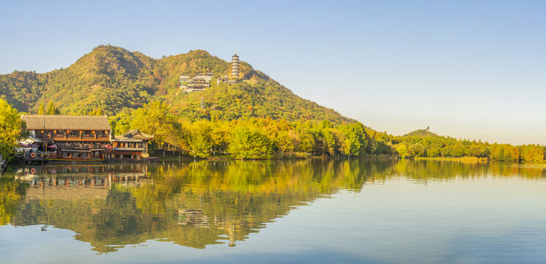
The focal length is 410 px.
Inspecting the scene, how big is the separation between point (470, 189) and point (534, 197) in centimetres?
679

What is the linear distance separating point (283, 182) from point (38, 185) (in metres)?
24.1

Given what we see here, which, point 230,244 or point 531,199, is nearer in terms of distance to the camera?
point 230,244

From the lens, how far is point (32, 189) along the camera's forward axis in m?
34.5

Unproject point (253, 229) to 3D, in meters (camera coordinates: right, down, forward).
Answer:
(-1.01, 4.99, 20.94)

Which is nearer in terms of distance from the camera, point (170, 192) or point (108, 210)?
point (108, 210)

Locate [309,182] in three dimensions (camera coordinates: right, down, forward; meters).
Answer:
(4.15, 5.76, 46.47)

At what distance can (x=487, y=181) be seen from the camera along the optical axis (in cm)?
5606

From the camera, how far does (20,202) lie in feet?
90.6

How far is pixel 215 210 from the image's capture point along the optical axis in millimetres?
26250

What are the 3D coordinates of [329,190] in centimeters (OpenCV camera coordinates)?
(542, 560, 3947)

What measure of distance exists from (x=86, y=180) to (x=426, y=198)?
3470 cm

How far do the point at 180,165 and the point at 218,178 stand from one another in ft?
98.9

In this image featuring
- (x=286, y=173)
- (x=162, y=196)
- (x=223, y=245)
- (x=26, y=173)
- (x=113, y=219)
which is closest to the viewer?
(x=223, y=245)

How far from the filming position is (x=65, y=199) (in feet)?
97.2

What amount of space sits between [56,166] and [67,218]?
49.6 metres

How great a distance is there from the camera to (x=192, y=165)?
78.0 metres

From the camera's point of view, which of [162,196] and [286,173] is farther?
[286,173]

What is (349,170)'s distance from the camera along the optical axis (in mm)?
73750

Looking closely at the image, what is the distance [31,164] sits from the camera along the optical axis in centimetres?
6781

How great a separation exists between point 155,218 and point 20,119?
58944 mm

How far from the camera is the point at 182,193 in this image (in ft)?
112

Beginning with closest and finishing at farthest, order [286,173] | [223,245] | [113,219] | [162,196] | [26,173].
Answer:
[223,245]
[113,219]
[162,196]
[26,173]
[286,173]
